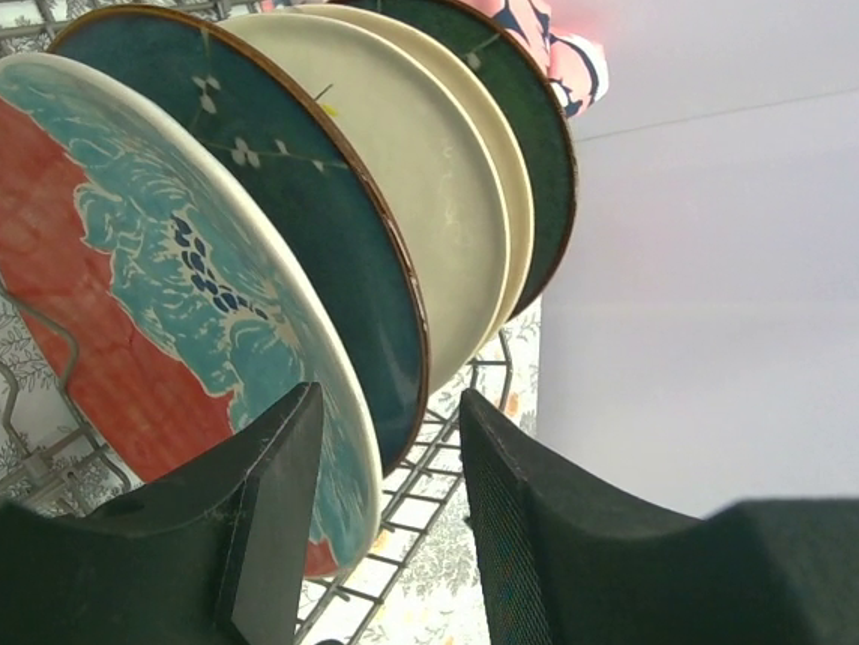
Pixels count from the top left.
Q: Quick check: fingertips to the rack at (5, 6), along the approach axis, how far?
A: 21.3 cm.
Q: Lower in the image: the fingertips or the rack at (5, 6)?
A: The fingertips are lower in the image.
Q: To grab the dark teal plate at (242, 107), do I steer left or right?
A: Looks like left.
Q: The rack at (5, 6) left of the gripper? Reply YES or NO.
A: YES
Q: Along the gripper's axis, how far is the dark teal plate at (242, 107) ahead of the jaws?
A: 9.9 cm more.
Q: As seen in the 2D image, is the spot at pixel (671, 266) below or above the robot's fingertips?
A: The spot at pixel (671, 266) appears above the robot's fingertips in the 2D image.
